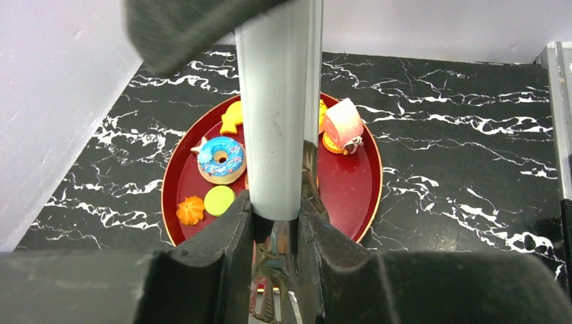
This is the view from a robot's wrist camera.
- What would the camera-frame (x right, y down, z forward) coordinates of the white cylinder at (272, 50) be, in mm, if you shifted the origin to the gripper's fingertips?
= (0, -45, -80)
